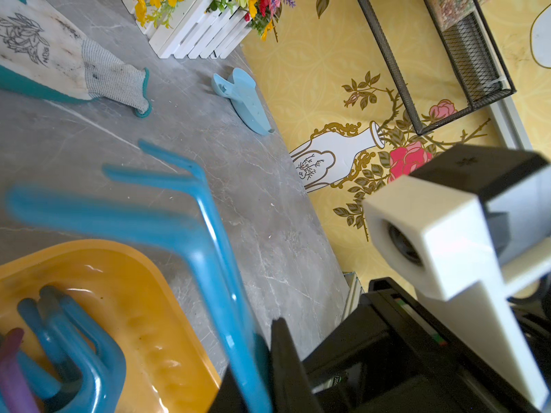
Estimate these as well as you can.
Pixel (x=16, y=80) is at a depth of seventeen centimetres.
Between pixel (x=361, y=269) and pixel (x=447, y=357), the object deeper in the scene is pixel (x=361, y=269).
The camera is separated from pixel (x=87, y=88) by twenty-one centimetres.
distance from pixel (x=227, y=129) to pixel (x=447, y=357) is roughly forty centimetres
Comparing pixel (x=108, y=311) with pixel (x=227, y=129), the nearer to the camera is pixel (x=108, y=311).
The photo places pixel (x=529, y=91) at a depth of forty-six centimetres.
